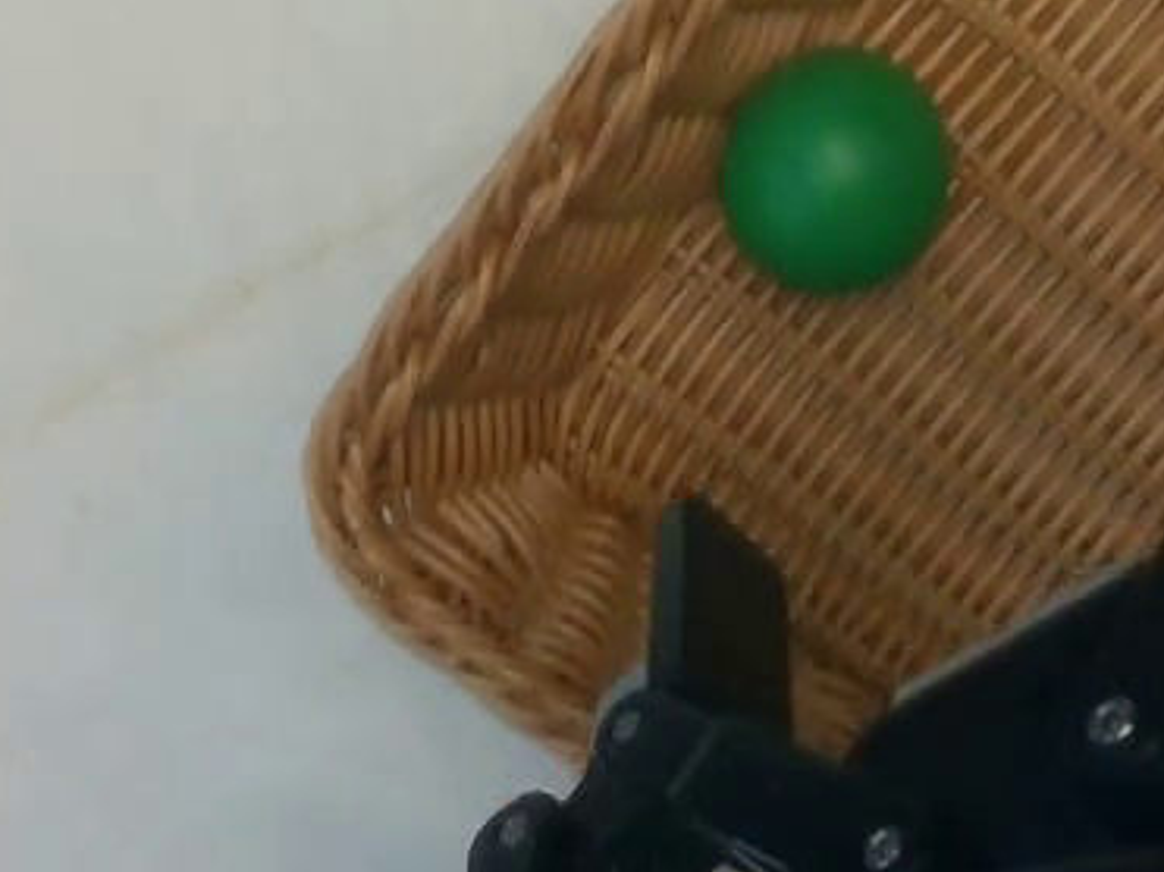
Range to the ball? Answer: roughly 36.0 cm
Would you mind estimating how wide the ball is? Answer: roughly 4.7 cm
